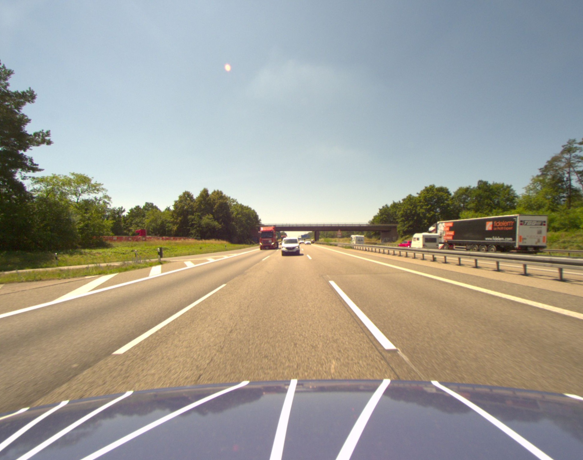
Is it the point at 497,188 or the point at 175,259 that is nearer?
the point at 175,259

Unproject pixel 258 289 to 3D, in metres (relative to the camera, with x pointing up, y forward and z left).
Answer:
(-2.02, 9.19, 1.09)

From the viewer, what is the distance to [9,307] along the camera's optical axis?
291 inches

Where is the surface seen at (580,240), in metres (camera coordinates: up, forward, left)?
(-1.32, 31.53, -33.74)

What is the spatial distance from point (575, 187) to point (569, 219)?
122 ft

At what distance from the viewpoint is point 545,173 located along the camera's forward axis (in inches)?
2004

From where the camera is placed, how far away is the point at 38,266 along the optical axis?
20.5 metres

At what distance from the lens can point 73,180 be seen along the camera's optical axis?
2928cm

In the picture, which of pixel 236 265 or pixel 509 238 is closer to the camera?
pixel 236 265

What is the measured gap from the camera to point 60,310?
6.86m

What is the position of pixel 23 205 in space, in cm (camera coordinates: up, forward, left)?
(227, 2724, 2616)

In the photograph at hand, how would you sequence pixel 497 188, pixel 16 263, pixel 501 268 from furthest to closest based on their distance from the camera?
1. pixel 497 188
2. pixel 16 263
3. pixel 501 268

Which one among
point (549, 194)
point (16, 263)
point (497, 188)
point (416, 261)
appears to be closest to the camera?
point (416, 261)

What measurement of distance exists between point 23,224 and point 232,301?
28.2 metres

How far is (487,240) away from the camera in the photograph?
2783cm

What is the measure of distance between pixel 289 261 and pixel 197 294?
11.9 metres

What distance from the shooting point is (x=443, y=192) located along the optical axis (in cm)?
7660

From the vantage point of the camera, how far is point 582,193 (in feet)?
163

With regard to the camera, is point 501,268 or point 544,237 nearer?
point 501,268

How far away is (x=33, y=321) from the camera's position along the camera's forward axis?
5978mm

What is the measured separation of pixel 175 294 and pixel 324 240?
71392 mm

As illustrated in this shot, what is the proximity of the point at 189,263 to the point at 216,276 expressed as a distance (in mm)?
8392

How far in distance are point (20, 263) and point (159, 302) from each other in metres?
22.6
